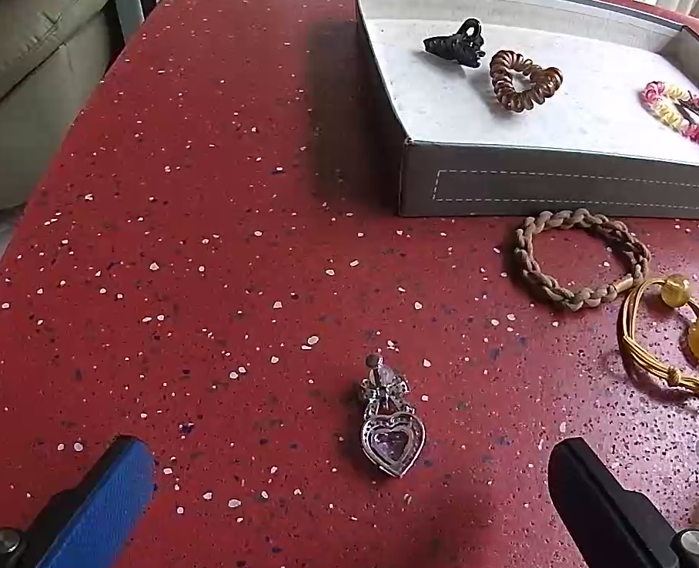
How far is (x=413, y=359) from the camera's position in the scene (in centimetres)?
15.2

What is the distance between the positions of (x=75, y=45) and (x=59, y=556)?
94.7cm

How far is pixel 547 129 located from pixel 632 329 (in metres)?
0.121

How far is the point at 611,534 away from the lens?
0.073m

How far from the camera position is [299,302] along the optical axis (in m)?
0.166

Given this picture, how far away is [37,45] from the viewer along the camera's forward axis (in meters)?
0.595

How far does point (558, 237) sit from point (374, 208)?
0.078 meters

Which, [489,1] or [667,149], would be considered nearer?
[667,149]

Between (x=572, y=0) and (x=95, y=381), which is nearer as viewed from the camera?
(x=95, y=381)

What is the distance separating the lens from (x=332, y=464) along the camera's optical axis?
132 millimetres

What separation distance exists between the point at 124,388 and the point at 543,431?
0.456 ft

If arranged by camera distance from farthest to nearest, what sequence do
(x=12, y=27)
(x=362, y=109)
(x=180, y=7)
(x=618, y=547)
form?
(x=12, y=27), (x=180, y=7), (x=362, y=109), (x=618, y=547)

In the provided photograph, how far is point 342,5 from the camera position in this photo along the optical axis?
1.094 feet

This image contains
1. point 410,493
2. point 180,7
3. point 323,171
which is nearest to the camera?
point 410,493

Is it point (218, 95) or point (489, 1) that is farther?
point (489, 1)

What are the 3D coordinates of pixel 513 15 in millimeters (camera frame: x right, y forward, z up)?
(125, 307, 207)

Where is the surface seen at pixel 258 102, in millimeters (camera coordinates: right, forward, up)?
(-50, 245, 100)

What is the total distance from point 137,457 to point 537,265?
146 mm

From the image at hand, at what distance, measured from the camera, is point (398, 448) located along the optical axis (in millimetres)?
130

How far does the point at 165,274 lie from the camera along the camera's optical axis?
175 millimetres

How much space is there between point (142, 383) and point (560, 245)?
6.58 inches

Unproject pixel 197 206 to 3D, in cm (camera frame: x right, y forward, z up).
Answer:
(-6.6, 19.7, 3.4)

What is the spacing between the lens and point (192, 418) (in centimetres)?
14.1
